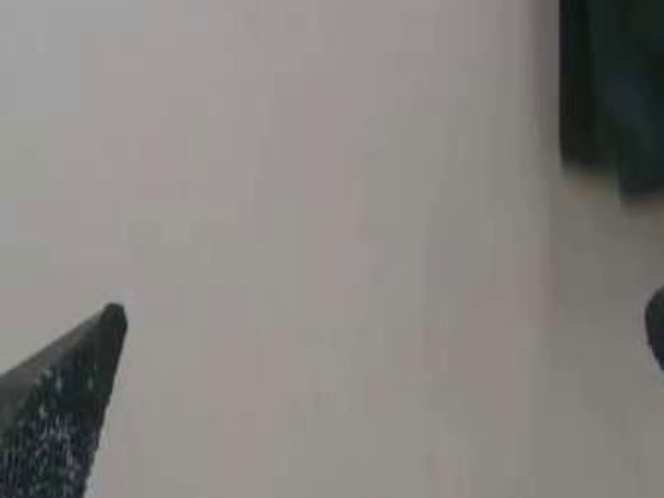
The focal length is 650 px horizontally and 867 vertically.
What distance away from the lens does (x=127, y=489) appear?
52.5 cm

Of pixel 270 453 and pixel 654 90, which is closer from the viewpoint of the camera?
pixel 654 90

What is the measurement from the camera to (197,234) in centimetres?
45.9

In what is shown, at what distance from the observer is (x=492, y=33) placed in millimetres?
412

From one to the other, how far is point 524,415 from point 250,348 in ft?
0.694

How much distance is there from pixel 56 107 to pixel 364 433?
28.4 centimetres

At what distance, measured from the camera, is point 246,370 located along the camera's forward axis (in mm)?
488

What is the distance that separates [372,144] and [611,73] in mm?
151

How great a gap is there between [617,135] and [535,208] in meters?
0.075

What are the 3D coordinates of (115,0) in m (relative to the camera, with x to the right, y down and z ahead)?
(-0.138, -0.119, 0.414)

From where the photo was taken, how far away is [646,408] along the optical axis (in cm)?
48.7

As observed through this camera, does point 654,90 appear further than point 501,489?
No

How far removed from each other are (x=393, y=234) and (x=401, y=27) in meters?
0.107

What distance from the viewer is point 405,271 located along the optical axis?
0.461 metres

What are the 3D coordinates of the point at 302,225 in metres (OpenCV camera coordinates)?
(-0.021, -0.012, 0.454)

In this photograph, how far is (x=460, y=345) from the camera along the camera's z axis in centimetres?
47.6

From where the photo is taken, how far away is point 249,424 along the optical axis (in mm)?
502

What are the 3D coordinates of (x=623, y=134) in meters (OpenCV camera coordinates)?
(0.173, -0.051, 0.381)

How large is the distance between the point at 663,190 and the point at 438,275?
0.150 m

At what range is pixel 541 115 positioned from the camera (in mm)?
427
